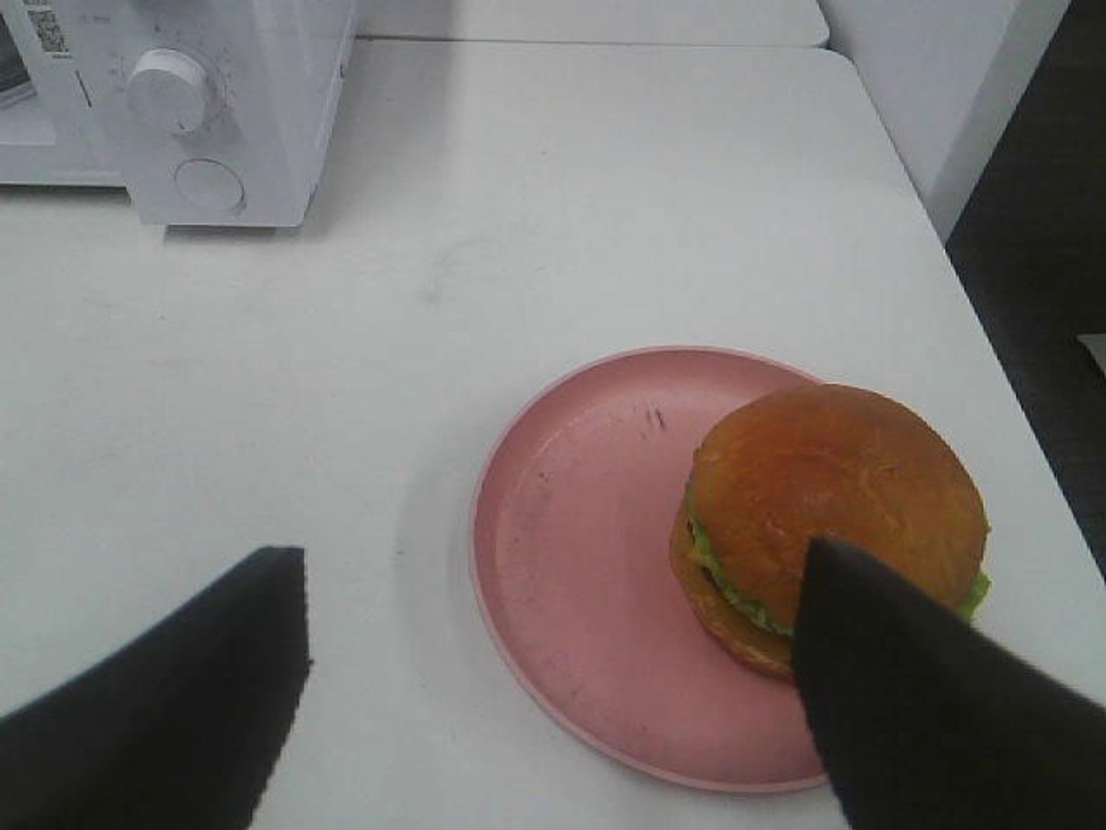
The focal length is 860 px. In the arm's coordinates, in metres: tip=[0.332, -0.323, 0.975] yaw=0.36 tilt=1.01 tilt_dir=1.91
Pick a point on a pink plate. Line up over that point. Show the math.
Pink plate: pixel (579, 590)
Where the gripper would land: below the image
Gap right in the image ≈ 0.025 m
Gap up in the image ≈ 0.108 m
Image right, in the arm's axes = (cos(yaw), sin(yaw)) = (cos(0.36), sin(0.36)) = (0.936, 0.352)
Image up, in the arm's axes = (-sin(yaw), cos(yaw)) = (-0.352, 0.936)
Move = gap right · image right + gap up · image up = 0.025 · (0.936, 0.352) + 0.108 · (-0.352, 0.936) = (-0.015, 0.110) m
New position = tip + move = (0.332, -0.323) + (-0.015, 0.110) = (0.317, -0.213) m
Distance to move = √((-0.015)² + 0.110²) = 0.111 m
Lined up already (within 0.02 m)? 0.111 ≥ 0.02, so no
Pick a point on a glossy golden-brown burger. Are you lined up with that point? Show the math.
Glossy golden-brown burger: pixel (830, 521)
Where the gripper would land: below the image
Gap right in the image ≈ 0.104 m
Gap up in the image ≈ 0.094 m
Image right, in the arm's axes = (cos(yaw), sin(yaw)) = (cos(0.36), sin(0.36)) = (0.936, 0.352)
Image up, in the arm's axes = (-sin(yaw), cos(yaw)) = (-0.352, 0.936)
Move = gap right · image right + gap up · image up = 0.104 · (0.936, 0.352) + 0.094 · (-0.352, 0.936) = (0.064, 0.125) m
New position = tip + move = (0.332, -0.323) + (0.064, 0.125) = (0.396, -0.198) m
Distance to move = √(0.064² + 0.125²) = 0.140 m
Lined up (within 0.02 m)? 0.140 ≥ 0.02, so no
